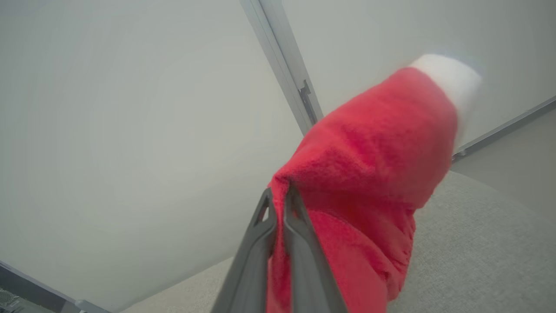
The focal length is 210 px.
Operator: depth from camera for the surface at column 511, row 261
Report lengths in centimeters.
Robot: around 20 centimeters
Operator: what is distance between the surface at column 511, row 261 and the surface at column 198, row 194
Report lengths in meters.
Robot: around 0.59 meters
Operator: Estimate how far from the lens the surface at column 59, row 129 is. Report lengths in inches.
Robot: around 18 inches
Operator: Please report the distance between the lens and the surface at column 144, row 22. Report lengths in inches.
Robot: around 15 inches
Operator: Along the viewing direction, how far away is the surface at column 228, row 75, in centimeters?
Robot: around 45 centimeters
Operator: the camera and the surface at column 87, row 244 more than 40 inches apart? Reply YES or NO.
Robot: NO
